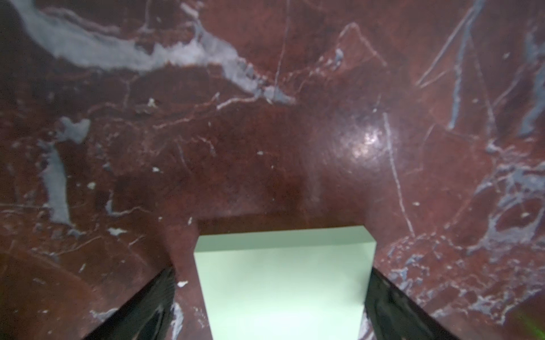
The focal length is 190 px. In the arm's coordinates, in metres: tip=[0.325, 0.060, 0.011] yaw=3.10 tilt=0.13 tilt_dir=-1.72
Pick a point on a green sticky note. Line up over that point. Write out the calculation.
Green sticky note: pixel (284, 284)
Where the gripper would land: (268, 276)
Offset right in the picture ≈ 0.007 m
Offset up in the picture ≈ 0.004 m
Picture right, in the arm's axes = (cos(yaw), sin(yaw)) = (cos(3.10), sin(3.10)) = (-0.999, 0.042)
Picture up, in the arm's axes = (-sin(yaw), cos(yaw)) = (-0.042, -0.999)
Move = offset right × picture right + offset up × picture up = 0.007 × (-0.999, 0.042) + 0.004 × (-0.042, -0.999) = (-0.007, -0.004) m
Goal = tip + move = (0.325, 0.060) + (-0.007, -0.004) = (0.318, 0.056) m
Distance to move = √((-0.007)² + (-0.004)²) = 0.008 m
Lined up before the move (within 0.02 m)? 0.008 < 0.02, so yes
